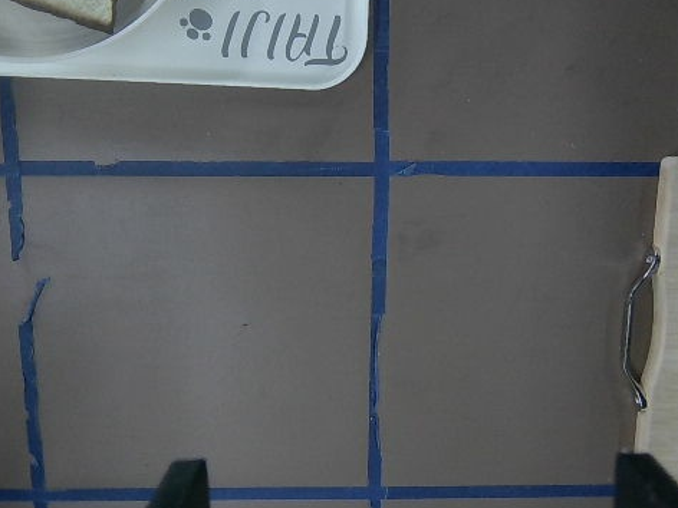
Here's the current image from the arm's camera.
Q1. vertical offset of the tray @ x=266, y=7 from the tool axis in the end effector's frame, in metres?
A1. up 0.169 m

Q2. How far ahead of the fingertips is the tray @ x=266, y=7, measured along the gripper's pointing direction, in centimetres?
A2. 28.4 cm

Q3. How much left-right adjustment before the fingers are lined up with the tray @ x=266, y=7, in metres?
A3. left 0.071 m

